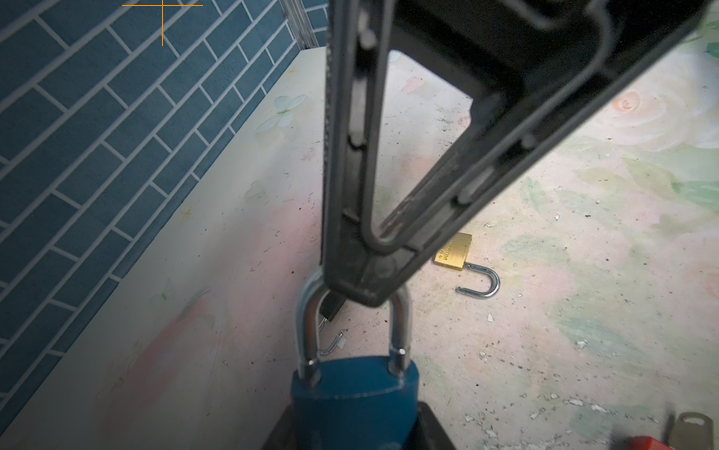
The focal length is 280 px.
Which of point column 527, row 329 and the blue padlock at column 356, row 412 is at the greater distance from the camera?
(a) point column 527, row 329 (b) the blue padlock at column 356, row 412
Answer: a
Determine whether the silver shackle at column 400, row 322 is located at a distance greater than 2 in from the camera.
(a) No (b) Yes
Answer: b
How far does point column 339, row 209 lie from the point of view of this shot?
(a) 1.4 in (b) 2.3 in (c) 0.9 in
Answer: b
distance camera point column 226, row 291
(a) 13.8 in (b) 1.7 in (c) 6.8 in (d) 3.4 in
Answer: a
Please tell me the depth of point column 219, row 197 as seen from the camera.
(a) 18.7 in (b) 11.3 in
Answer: a
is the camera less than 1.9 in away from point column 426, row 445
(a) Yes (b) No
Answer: b
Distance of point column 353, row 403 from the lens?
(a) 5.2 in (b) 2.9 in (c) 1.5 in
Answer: b
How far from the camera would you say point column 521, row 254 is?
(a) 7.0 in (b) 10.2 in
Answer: b
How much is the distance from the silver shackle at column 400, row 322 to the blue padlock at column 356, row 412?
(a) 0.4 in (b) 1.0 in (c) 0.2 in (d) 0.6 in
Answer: b
